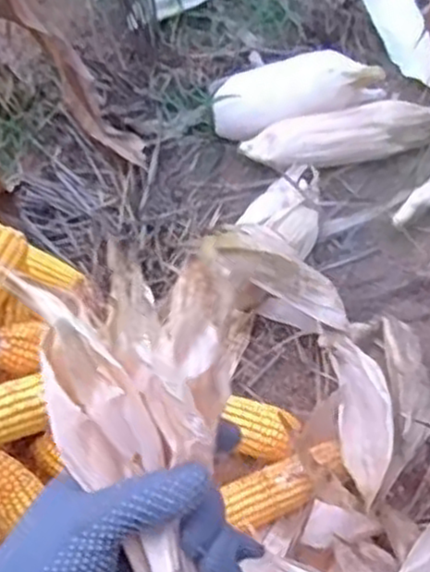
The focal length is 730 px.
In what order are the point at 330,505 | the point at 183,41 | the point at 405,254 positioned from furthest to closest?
the point at 183,41, the point at 405,254, the point at 330,505

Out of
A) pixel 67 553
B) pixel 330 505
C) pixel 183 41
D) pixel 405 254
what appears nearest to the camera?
pixel 67 553

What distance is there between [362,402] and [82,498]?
0.548m

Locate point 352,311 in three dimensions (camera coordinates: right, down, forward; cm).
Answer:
(17.3, 3.3, 92.0)

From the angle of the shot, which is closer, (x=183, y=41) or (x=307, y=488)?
(x=307, y=488)

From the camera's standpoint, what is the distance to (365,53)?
3.713 ft

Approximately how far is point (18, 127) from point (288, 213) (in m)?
0.416

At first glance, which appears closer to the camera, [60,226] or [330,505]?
[330,505]

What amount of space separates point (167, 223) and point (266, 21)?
1.234ft

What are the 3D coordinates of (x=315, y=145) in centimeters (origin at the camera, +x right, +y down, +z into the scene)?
(13.7, -18.4, 102.2)

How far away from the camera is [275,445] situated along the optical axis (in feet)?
2.599

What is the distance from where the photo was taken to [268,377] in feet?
2.868

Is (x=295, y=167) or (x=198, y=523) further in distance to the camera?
(x=295, y=167)

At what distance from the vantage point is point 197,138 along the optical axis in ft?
3.605

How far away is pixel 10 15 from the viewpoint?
945 mm

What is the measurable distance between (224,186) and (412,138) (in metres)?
0.262

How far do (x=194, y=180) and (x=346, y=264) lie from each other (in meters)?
0.254

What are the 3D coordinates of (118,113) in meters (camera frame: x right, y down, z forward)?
(-0.127, -0.226, 1.055)

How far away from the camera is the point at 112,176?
3.405 ft

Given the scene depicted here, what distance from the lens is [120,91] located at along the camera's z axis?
108.4 cm

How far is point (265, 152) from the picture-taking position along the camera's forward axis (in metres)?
1.030

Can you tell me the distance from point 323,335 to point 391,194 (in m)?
0.240

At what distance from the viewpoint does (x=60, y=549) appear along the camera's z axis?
0.291 m
